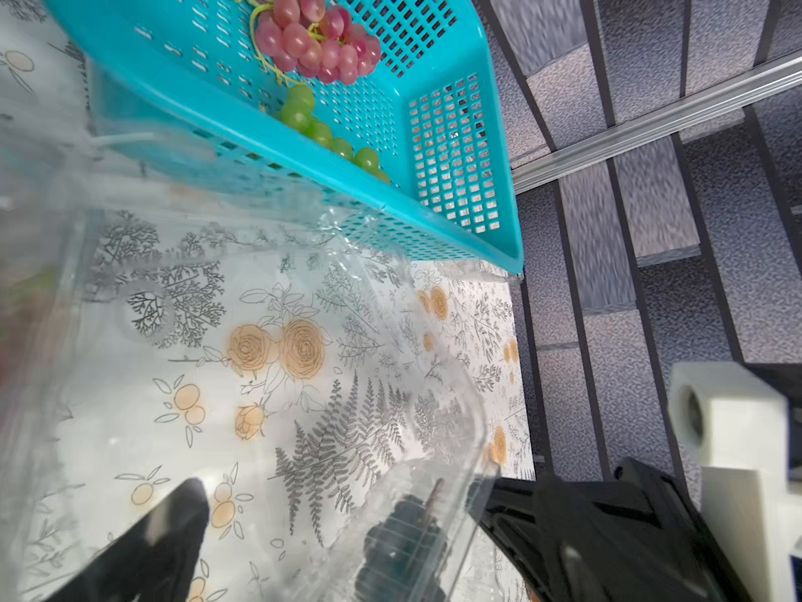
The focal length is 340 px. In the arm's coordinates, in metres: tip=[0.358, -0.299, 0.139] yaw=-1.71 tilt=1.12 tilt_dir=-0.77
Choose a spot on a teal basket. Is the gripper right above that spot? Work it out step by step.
Teal basket: at (179, 73)
Spot straight below the gripper: (179, 465)
Gap right in the image ≈ -0.063 m
Gap up in the image ≈ 0.098 m
Image right, in the arm's axes = (cos(yaw), sin(yaw)) = (cos(-1.71), sin(-1.71)) = (-0.139, -0.990)
Image up, in the arm's axes = (-sin(yaw), cos(yaw)) = (0.990, -0.139)
Move = gap right × image right + gap up × image up = -0.063 × (-0.139, -0.990) + 0.098 × (0.990, -0.139) = (0.106, 0.049) m
New position = tip + move = (0.358, -0.299) + (0.106, 0.049) = (0.464, -0.250) m
Distance to move = √(0.106² + 0.049²) = 0.117 m
Lined up (within 0.02 m)? 0.117 ≥ 0.02, so no
